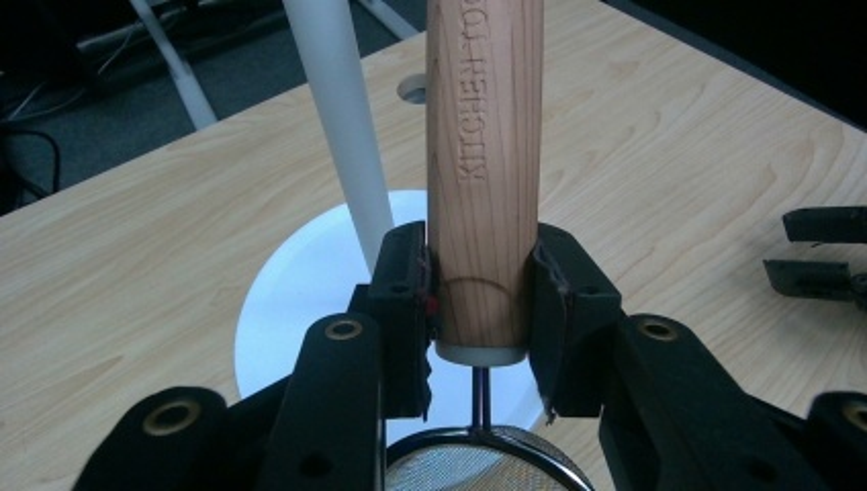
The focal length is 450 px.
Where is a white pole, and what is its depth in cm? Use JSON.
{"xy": [338, 131], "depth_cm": 16.6}
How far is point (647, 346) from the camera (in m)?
0.068
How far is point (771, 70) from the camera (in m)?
1.110
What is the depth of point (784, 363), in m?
0.262
